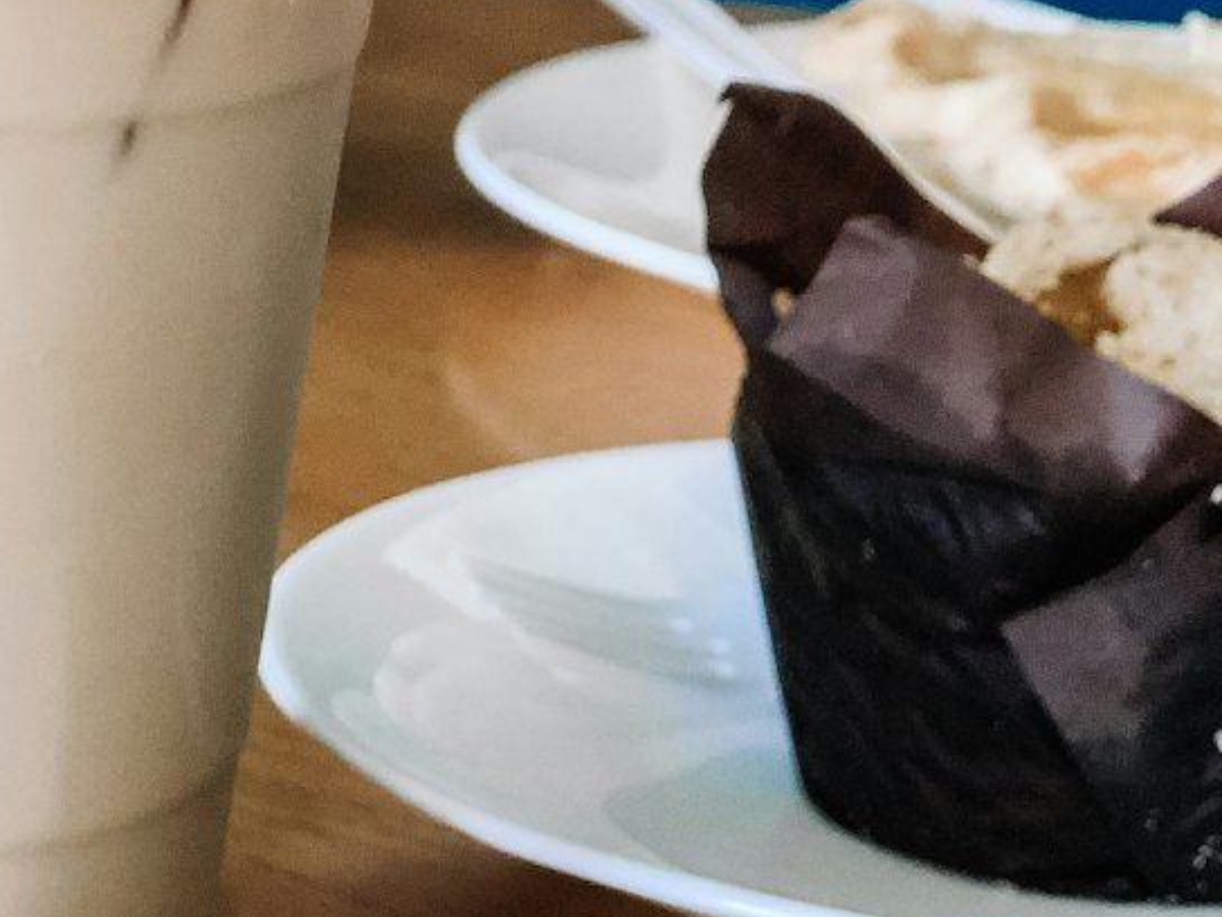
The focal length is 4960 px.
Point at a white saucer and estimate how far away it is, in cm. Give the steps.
Location: (603, 153)
Edge pixels: (459, 126), (699, 171)
Size in the image = √((699 − 459)² + (171 − 126)²) = 244 px
Actual size ≈ 3.4 cm
Distance = focal length × actual size ÷ size in the image = 4960 × 3.4 ÷ 244 = 69.1 cm
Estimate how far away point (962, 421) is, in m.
0.446
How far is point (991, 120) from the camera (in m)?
0.570
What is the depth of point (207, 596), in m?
0.404
